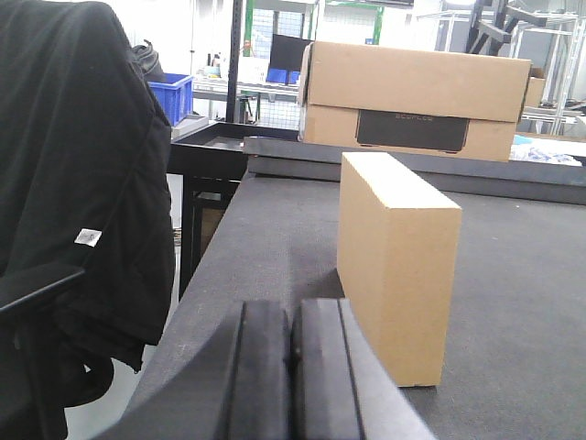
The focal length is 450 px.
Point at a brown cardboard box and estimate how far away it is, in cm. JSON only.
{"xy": [417, 101], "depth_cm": 96.3}
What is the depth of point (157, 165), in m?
0.895
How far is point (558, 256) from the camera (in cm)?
66.6
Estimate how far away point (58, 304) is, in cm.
77.9
